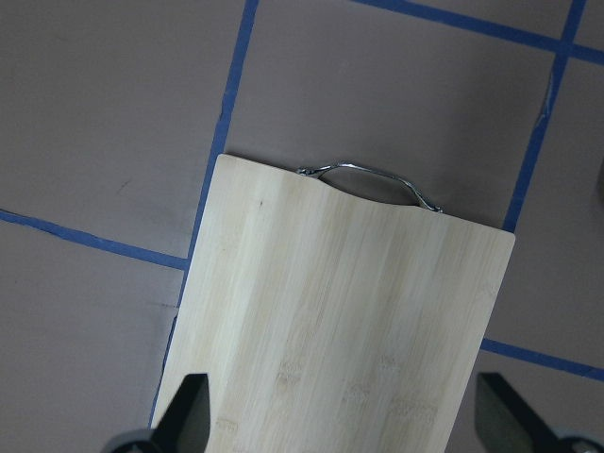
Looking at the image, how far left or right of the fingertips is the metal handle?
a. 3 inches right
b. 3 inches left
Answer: a. 3 inches right
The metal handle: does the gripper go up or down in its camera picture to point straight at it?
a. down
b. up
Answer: b. up
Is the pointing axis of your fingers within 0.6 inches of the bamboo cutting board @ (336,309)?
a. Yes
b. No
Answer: b. No
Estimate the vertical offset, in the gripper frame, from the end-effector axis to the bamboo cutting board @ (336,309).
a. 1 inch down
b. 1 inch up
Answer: a. 1 inch down
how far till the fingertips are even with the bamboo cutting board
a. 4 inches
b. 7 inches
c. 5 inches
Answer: b. 7 inches
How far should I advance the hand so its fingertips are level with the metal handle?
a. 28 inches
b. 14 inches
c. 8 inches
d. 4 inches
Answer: c. 8 inches
